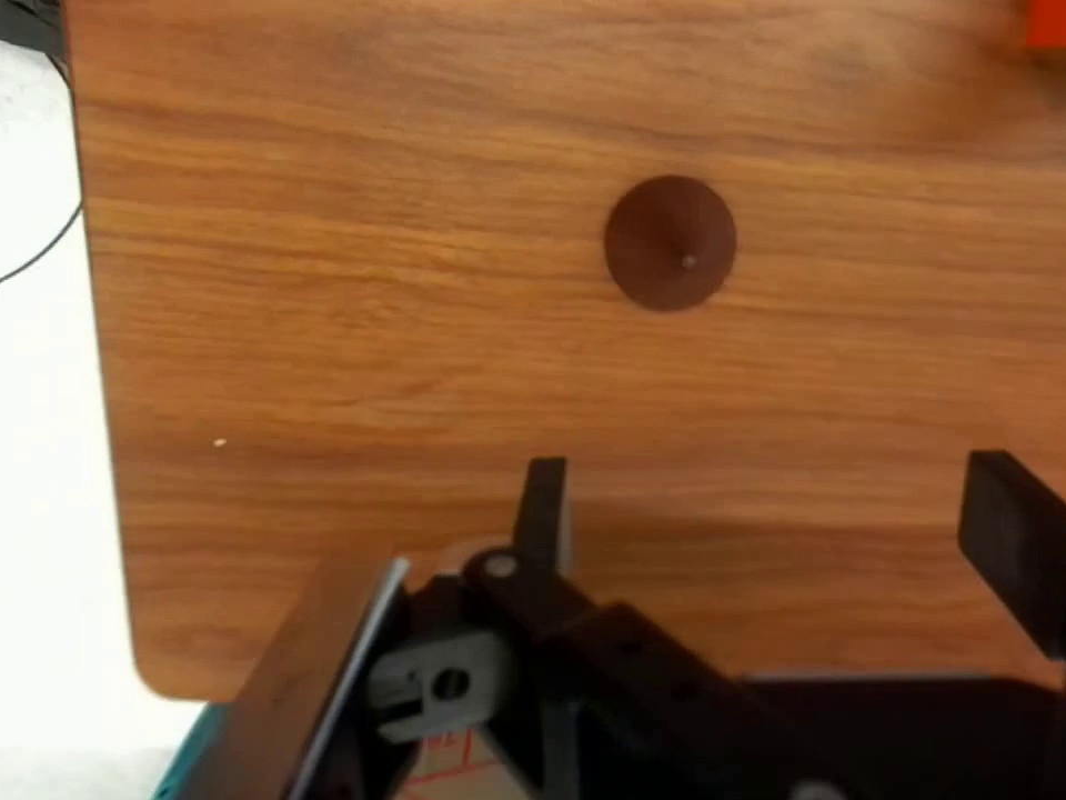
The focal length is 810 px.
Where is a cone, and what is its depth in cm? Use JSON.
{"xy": [665, 246], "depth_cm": 23.9}
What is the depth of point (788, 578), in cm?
27.3
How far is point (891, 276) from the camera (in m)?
0.244
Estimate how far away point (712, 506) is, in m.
0.264
